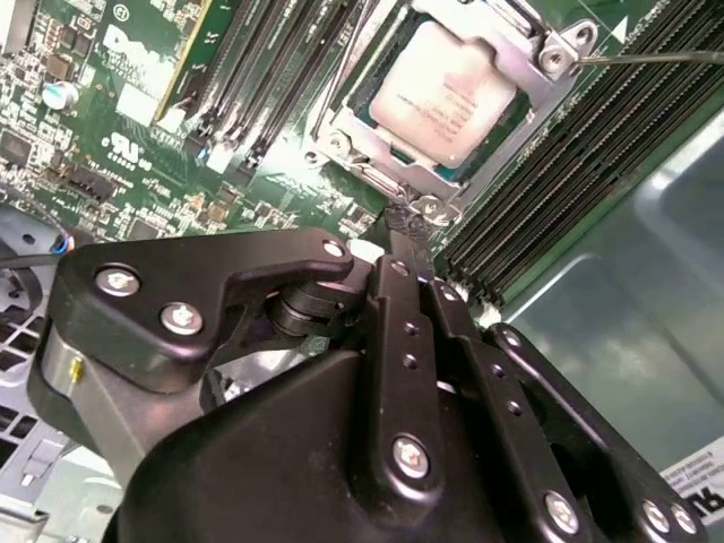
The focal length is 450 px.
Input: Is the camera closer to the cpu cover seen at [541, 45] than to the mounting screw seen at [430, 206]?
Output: Yes.
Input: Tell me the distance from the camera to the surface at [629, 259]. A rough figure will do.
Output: 176 mm.
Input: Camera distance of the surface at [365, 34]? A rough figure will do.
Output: 157 mm.
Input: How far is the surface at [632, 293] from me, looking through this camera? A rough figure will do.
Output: 167 mm.
